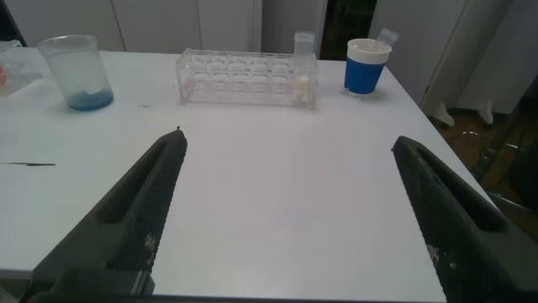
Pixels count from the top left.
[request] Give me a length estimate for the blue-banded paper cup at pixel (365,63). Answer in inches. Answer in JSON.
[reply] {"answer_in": 4.0}
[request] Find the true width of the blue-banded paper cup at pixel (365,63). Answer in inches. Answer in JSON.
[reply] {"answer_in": 2.5}
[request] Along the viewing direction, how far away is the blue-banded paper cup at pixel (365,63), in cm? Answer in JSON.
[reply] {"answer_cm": 47.7}
